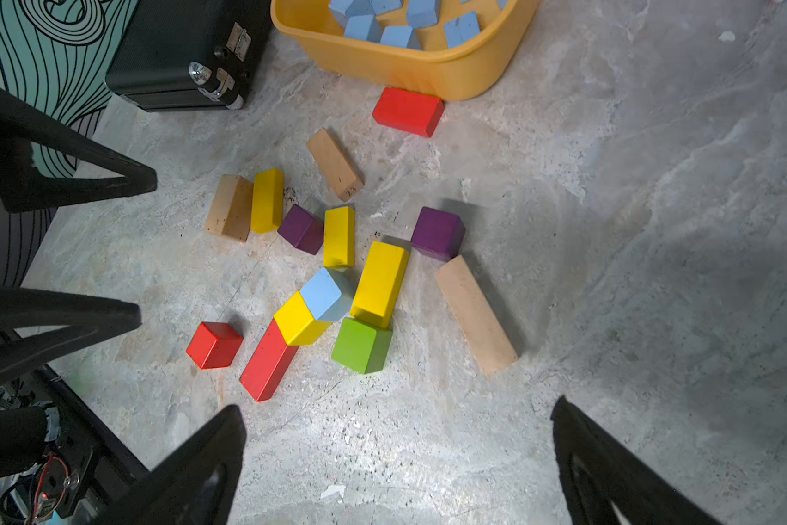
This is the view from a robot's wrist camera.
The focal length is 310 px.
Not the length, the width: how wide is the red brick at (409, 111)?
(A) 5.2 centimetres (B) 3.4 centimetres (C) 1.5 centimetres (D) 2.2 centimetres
B
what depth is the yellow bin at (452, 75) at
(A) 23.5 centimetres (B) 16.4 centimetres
A
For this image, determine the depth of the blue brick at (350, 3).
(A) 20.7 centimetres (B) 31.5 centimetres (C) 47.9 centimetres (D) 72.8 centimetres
B
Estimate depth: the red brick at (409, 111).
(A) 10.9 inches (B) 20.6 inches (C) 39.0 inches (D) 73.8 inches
A
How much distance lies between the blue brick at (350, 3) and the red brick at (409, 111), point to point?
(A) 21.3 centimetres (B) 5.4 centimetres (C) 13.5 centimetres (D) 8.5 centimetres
C
